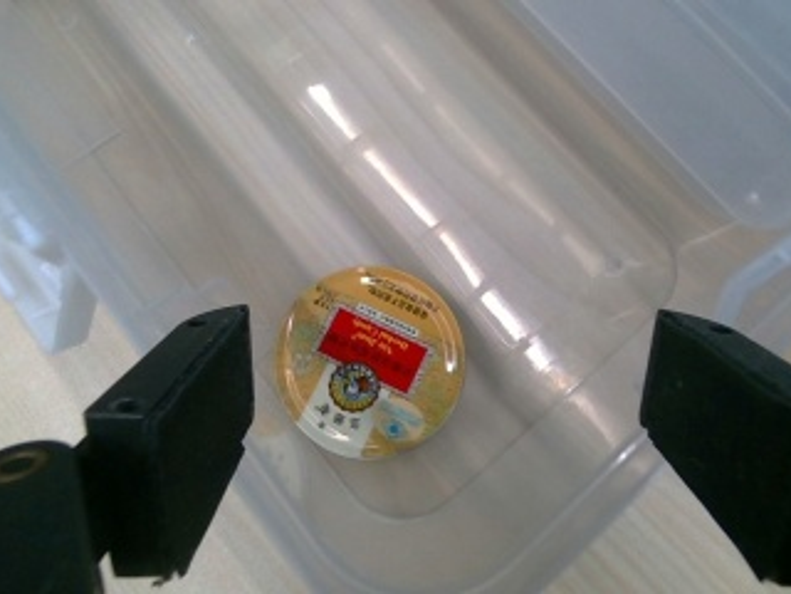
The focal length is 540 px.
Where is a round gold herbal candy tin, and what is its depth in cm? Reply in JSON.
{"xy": [372, 342], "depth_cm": 20.2}
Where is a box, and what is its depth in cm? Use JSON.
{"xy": [611, 159], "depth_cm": 24.5}
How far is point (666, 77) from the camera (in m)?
0.255
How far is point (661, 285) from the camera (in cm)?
23.4
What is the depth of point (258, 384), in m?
0.218
